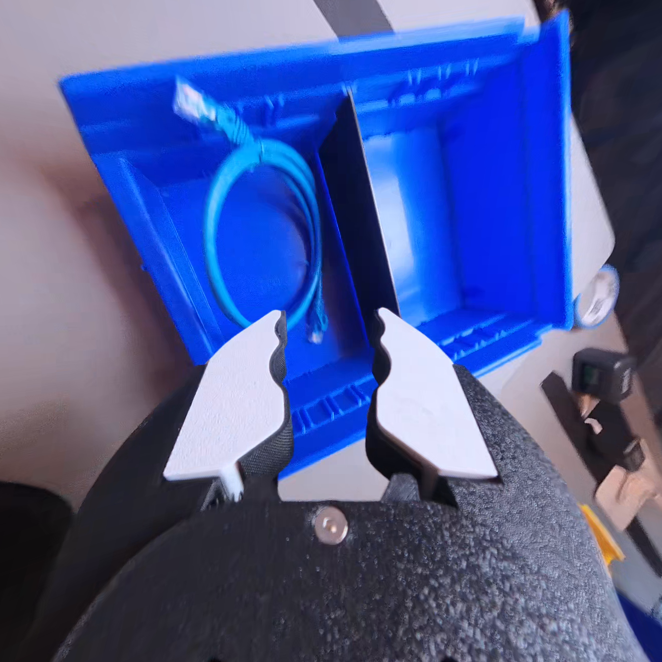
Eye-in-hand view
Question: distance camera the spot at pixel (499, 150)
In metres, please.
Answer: ~0.232 m

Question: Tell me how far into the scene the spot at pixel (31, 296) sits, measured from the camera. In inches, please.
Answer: ~7.7 in

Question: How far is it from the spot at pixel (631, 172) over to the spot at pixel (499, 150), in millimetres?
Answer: ~1964 mm

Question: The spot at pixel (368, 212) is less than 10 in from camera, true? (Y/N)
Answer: Y

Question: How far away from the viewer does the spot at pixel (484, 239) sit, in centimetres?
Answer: ~27.3 cm

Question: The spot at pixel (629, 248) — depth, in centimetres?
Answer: ~155.7 cm

